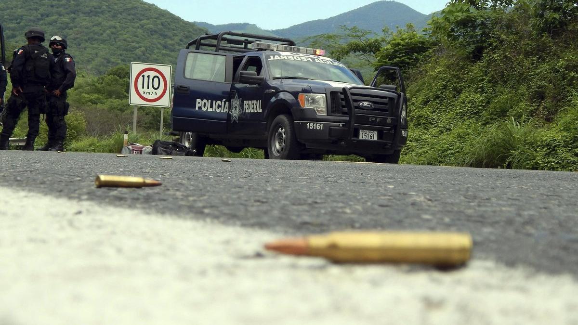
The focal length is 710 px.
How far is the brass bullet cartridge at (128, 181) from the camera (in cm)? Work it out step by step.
Endpoints: (94, 181), (161, 182)
Actual size ≈ 30.5 cm
Apparent size = √((161 − 94)² + (182 − 181)²) = 67 px
Distance = focal length × actual size / apparent size = 710 × 30.5 / 67 = 323.2 cm
